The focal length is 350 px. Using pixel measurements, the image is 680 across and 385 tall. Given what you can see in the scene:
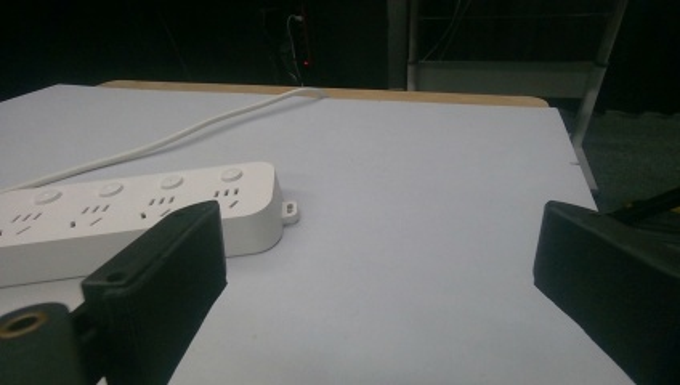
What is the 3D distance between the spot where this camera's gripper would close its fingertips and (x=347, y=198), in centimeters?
16.0

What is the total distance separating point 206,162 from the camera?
0.341 metres

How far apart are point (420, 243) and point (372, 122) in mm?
203

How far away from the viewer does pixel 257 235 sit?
0.219m

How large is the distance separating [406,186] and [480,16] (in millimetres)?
1798

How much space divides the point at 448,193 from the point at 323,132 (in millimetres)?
165

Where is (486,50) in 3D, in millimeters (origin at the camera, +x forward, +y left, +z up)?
(1778, -755, 727)

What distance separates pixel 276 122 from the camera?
414 mm

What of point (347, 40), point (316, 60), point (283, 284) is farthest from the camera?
point (316, 60)

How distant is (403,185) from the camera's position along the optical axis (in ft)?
0.923

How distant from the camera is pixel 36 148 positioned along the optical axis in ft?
1.313

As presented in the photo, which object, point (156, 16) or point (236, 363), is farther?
point (156, 16)

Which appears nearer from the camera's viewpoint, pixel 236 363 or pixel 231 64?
pixel 236 363

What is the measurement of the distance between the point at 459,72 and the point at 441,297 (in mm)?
1655

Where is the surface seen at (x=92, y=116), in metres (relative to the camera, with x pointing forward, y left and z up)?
(0.482, 0.345, 0.106)

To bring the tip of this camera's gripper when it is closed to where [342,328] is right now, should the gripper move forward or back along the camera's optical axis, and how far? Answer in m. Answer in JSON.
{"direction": "forward", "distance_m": 0.063}

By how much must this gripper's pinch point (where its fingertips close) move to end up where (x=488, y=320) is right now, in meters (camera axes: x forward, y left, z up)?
(0.060, -0.065, -0.057)

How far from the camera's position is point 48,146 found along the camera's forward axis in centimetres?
40.0

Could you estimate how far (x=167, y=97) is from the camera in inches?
21.02

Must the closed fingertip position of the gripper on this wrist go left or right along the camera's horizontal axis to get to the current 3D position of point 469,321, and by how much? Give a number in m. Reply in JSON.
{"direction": "right", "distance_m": 0.056}

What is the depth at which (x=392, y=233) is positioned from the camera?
23.3cm

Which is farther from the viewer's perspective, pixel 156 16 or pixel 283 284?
pixel 156 16

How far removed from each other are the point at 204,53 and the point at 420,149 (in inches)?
60.29

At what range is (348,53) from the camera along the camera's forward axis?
6.564ft

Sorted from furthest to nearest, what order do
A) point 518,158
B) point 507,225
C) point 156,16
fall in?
point 156,16 > point 518,158 > point 507,225

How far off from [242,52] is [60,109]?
3.941 ft

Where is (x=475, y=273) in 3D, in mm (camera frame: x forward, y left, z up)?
(199, -78, -46)
